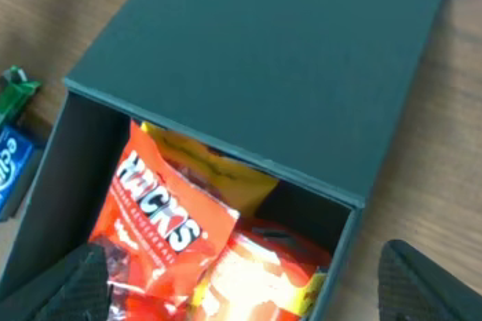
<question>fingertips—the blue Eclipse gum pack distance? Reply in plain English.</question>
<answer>The gap from the gripper tips to the blue Eclipse gum pack is around 33.6 cm.</answer>
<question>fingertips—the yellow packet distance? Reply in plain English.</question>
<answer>The gap from the gripper tips to the yellow packet is around 20.6 cm.</answer>
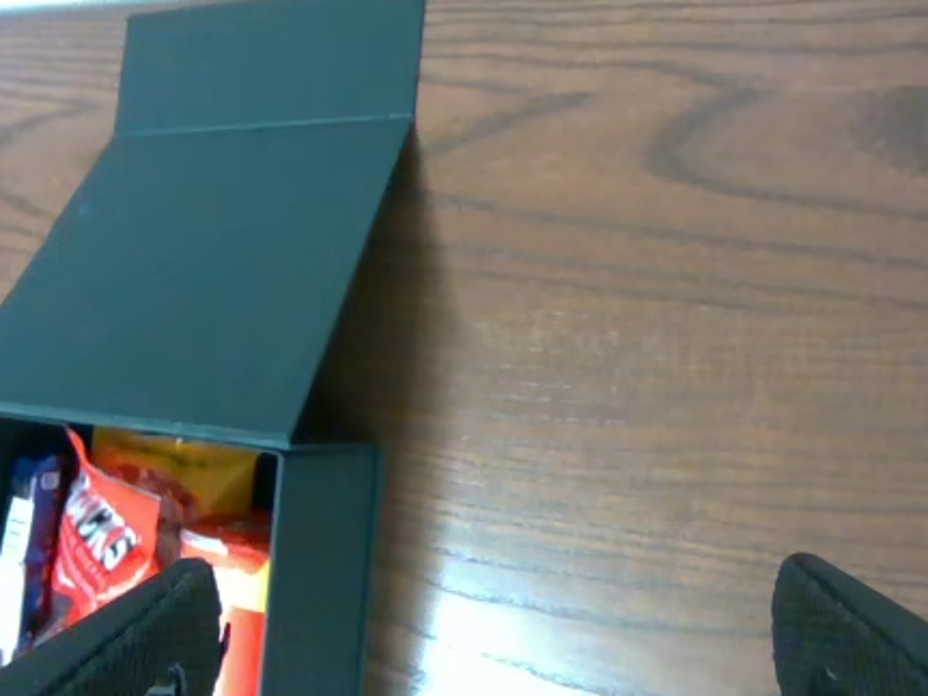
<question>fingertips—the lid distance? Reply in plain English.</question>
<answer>The gap from the gripper tips to the lid is around 27.6 cm.</answer>
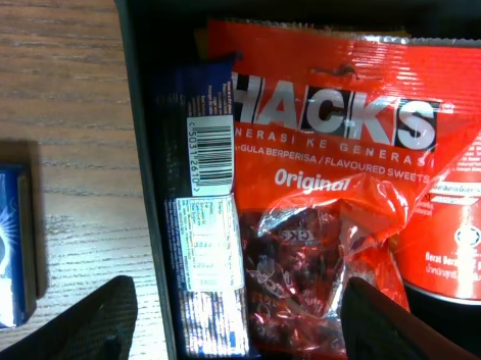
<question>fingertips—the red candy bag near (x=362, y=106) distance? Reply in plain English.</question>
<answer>The gap from the gripper tips to the red candy bag is around 8.8 cm.</answer>
